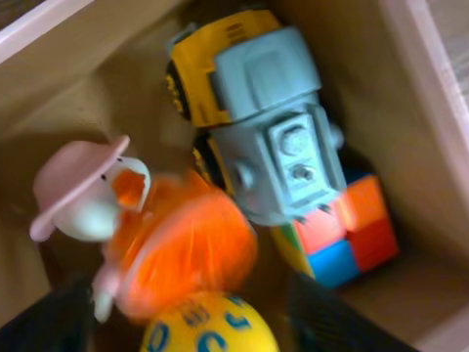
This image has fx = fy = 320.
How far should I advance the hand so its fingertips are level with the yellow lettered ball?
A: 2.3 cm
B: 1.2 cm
A
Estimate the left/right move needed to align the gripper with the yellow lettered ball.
Right: 1.0 cm.
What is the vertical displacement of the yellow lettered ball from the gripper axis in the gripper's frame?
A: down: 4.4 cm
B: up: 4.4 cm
A
